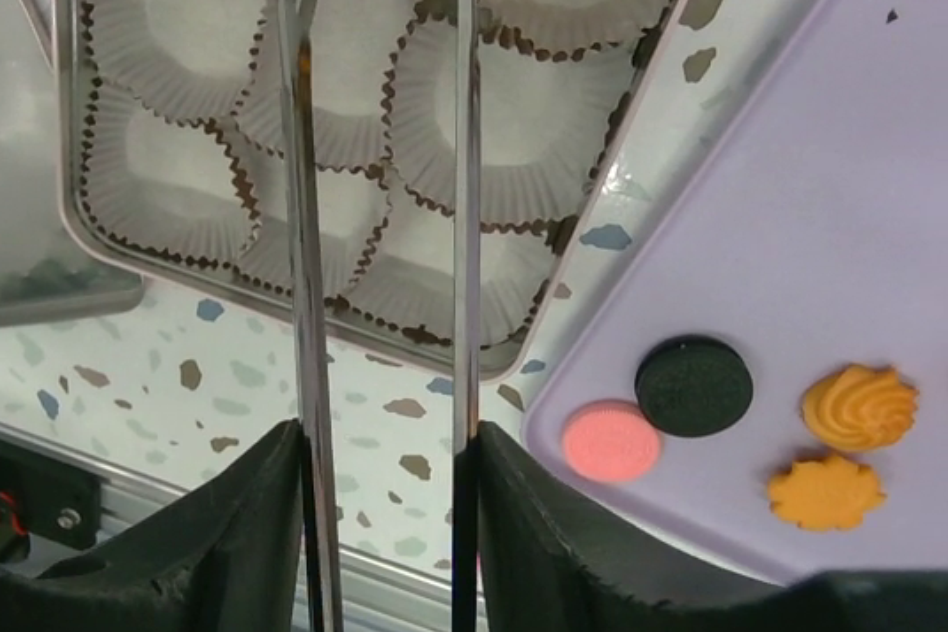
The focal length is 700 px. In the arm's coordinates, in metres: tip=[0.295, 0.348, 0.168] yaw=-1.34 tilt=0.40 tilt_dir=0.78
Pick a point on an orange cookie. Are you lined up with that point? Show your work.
Orange cookie: pixel (824, 494)
Where the gripper would land: (475, 206)
Gap right in the image: about 0.162 m
Gap up in the image: about -0.117 m
Image right, in the arm's axes = (cos(yaw), sin(yaw)) = (cos(-1.34), sin(-1.34)) = (0.229, -0.973)
Image up, in the arm's axes = (-sin(yaw), cos(yaw)) = (0.973, 0.229)
Move = gap right * image right + gap up * image up = 0.162 * (0.229, -0.973) + (-0.117) * (0.973, 0.229) = (-0.077, -0.184) m
New position = tip + move = (0.295, 0.348) + (-0.077, -0.184) = (0.218, 0.164) m
Distance to move = sqrt((-0.077)^2 + (-0.184)^2) = 0.199 m
Lined up (within 0.02 m)? 0.199 >= 0.02, so no
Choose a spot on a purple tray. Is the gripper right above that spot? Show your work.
Purple tray: pixel (800, 254)
Where the gripper would land: (475, 206)
Gap right in the image: about 0.123 m
Gap up in the image: about -0.009 m
Image right, in the arm's axes = (cos(yaw), sin(yaw)) = (cos(-1.34), sin(-1.34)) = (0.229, -0.973)
Image up, in the arm's axes = (-sin(yaw), cos(yaw)) = (0.973, 0.229)
Move = gap right * image right + gap up * image up = 0.123 * (0.229, -0.973) + (-0.009) * (0.973, 0.229) = (0.019, -0.122) m
New position = tip + move = (0.295, 0.348) + (0.019, -0.122) = (0.314, 0.226) m
Distance to move = sqrt(0.019^2 + (-0.122)^2) = 0.123 m
Lined up (within 0.02 m)? 0.123 >= 0.02, so no
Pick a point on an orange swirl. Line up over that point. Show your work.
Orange swirl: pixel (860, 409)
Where the gripper would land: (475, 206)
Gap right in the image: about 0.161 m
Gap up in the image: about -0.070 m
Image right, in the arm's axes = (cos(yaw), sin(yaw)) = (cos(-1.34), sin(-1.34)) = (0.229, -0.973)
Image up, in the arm's axes = (-sin(yaw), cos(yaw)) = (0.973, 0.229)
Move = gap right * image right + gap up * image up = 0.161 * (0.229, -0.973) + (-0.070) * (0.973, 0.229) = (-0.031, -0.173) m
New position = tip + move = (0.295, 0.348) + (-0.031, -0.173) = (0.264, 0.175) m
Distance to move = sqrt((-0.031)^2 + (-0.173)^2) = 0.176 m
Already lined up (within 0.02 m)? 0.176 >= 0.02, so no
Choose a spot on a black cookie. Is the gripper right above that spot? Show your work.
Black cookie: pixel (693, 386)
Where the gripper would land: (475, 206)
Gap right in the image: about 0.096 m
Gap up in the image: about -0.069 m
Image right, in the arm's axes = (cos(yaw), sin(yaw)) = (cos(-1.34), sin(-1.34)) = (0.229, -0.973)
Image up, in the arm's axes = (-sin(yaw), cos(yaw)) = (0.973, 0.229)
Move = gap right * image right + gap up * image up = 0.096 * (0.229, -0.973) + (-0.069) * (0.973, 0.229) = (-0.045, -0.109) m
New position = tip + move = (0.295, 0.348) + (-0.045, -0.109) = (0.250, 0.239) m
Distance to move = sqrt((-0.045)^2 + (-0.109)^2) = 0.118 m
Lined up (within 0.02 m)? 0.118 >= 0.02, so no
